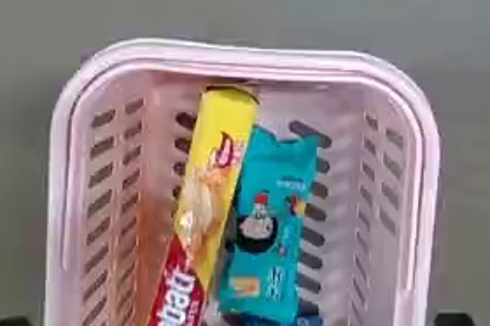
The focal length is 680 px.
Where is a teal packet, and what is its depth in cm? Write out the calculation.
Pixel: (279, 169)
Opposite edges: (256, 316), (283, 140)
Apparent size = √((283 − 256)² + (316 − 140)²) = 178 px
Actual size ≈ 12.4 cm
Depth = focal length × actual size ÷ apparent size = 680 × 12.4 ÷ 178 = 47.4 cm
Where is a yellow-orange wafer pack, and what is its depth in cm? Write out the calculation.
Pixel: (228, 111)
Opposite edges: (172, 238), (219, 250)
Apparent size = √((219 − 172)² + (250 − 238)²) = 49 px
Actual size ≈ 2.9 cm
Depth = focal length × actual size ÷ apparent size = 680 × 2.9 ÷ 49 = 40.2 cm
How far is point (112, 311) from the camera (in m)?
0.435
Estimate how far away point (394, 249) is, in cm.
37.3
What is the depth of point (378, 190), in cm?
41.8
